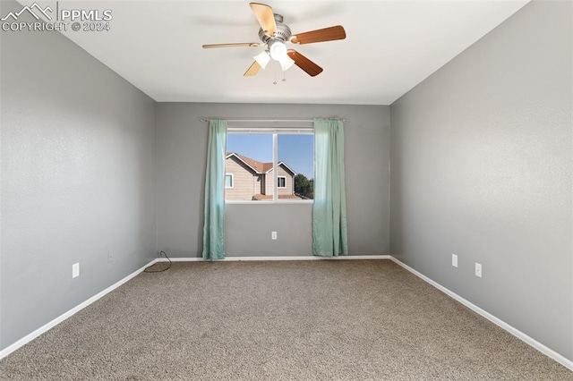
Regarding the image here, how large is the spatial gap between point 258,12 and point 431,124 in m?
2.30

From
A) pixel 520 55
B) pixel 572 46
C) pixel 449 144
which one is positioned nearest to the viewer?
pixel 572 46

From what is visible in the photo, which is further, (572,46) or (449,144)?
(449,144)

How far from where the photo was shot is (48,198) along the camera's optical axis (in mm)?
2158

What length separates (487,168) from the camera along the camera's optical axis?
2.29 m

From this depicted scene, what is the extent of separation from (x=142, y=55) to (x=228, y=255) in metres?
2.76

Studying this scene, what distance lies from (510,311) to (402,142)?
234 centimetres

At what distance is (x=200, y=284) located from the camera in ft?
10.2

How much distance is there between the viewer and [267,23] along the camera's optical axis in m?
1.85

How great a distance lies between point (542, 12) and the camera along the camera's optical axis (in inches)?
71.8

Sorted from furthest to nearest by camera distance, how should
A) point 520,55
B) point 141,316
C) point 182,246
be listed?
point 182,246, point 141,316, point 520,55

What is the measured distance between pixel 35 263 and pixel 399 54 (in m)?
3.48

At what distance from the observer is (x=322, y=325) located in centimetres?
220

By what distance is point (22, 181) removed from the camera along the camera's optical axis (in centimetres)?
194

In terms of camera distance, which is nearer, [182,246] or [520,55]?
[520,55]

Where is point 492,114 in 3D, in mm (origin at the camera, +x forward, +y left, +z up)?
(2232, -1652, 605)

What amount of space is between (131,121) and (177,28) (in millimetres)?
1623

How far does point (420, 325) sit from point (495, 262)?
2.60 feet

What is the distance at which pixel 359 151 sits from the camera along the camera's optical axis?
4242 millimetres

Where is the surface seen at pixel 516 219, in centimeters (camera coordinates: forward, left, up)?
(203, -167, -21)

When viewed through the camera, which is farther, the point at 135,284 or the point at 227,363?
the point at 135,284

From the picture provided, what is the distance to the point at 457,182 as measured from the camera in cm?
266

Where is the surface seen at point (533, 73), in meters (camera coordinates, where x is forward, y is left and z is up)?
(1.89, -1.67, 0.79)
